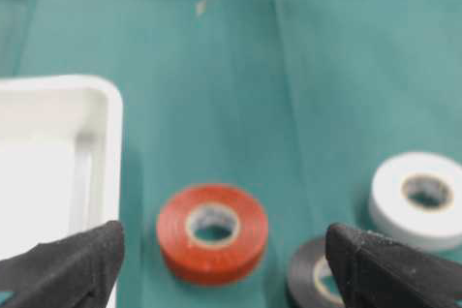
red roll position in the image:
x=179, y=243
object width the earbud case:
Not in frame
